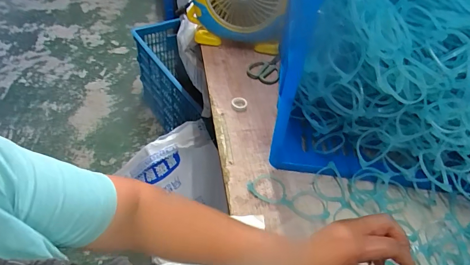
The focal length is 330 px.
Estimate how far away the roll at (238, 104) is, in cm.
71.9
